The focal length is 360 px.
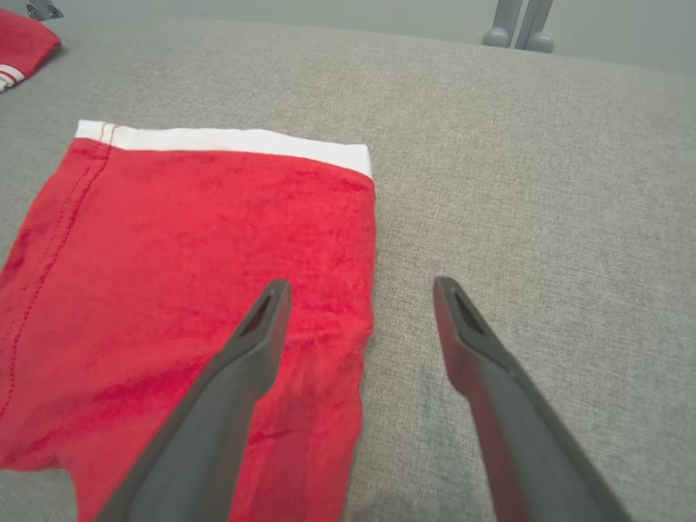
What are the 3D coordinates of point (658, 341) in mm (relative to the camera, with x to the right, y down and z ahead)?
(140, 36, 157)

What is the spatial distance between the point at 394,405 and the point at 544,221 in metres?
0.127

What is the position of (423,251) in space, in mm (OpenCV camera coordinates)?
(39, -5, 188)

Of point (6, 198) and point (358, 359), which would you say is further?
point (6, 198)

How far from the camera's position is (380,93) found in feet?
0.872

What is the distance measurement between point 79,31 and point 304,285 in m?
0.447

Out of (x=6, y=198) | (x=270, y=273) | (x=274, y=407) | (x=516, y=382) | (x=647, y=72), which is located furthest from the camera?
(x=647, y=72)

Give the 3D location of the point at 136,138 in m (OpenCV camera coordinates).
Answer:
(-0.104, -0.060, 0.173)

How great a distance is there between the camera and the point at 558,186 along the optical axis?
0.673ft

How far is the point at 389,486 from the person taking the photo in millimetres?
141

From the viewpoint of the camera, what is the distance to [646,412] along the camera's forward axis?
0.144 m

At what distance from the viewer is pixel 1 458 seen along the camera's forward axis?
0.412 feet

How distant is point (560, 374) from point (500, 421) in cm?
11.0

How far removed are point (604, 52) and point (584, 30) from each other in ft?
0.154

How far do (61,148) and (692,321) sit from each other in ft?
1.313

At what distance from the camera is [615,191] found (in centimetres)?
20.2

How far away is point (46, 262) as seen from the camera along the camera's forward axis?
0.150 meters

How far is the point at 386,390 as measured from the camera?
0.157 metres

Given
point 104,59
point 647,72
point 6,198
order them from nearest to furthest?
1. point 6,198
2. point 647,72
3. point 104,59

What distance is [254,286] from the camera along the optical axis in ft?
0.486

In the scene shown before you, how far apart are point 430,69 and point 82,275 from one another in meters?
0.275

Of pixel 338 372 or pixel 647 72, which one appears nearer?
pixel 338 372
